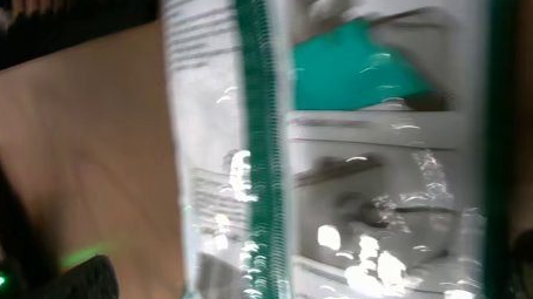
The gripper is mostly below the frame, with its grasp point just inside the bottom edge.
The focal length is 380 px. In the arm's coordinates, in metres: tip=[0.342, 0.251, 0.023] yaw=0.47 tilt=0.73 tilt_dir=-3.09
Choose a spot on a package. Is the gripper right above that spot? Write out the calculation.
Package: pixel (324, 32)
Going straight down, the gripper lands at: (359, 251)
Offset right in the picture ≈ -0.012 m
Offset up in the picture ≈ 0.065 m
Picture right, in the arm's axes = (cos(yaw), sin(yaw)) = (cos(0.47), sin(0.47)) = (0.892, 0.453)
Picture up, in the arm's axes = (-sin(yaw), cos(yaw)) = (-0.453, 0.892)
Move = offset right × picture right + offset up × picture up = -0.012 × (0.892, 0.453) + 0.065 × (-0.453, 0.892) = (-0.040, 0.053) m
Target = tip + move = (0.342, 0.251) + (-0.040, 0.053) = (0.302, 0.304) m
Length of the move = √((-0.040)² + 0.053²) = 0.066 m
Lined up (within 0.02 m)? 0.066 ≥ 0.02, so no
